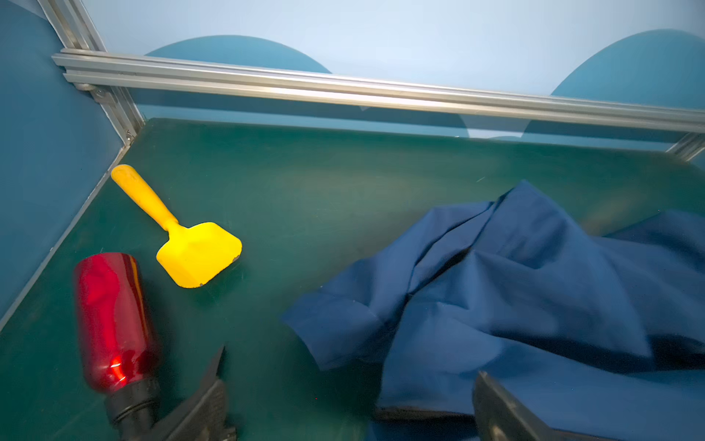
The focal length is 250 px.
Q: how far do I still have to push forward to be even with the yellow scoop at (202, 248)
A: 0.174 m in the pointing direction.
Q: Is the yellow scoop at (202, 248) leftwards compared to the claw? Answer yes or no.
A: Yes.
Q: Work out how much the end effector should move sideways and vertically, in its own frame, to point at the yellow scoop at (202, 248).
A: It's 0.153 m to the left and 0.037 m down.
